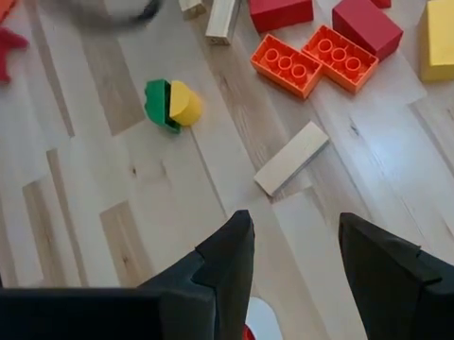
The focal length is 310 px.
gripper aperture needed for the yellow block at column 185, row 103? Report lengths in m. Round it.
about 0.03 m
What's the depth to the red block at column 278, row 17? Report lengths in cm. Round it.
about 31 cm
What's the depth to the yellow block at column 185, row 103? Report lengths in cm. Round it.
about 30 cm
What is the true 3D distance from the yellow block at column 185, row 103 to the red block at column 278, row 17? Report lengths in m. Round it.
about 0.13 m
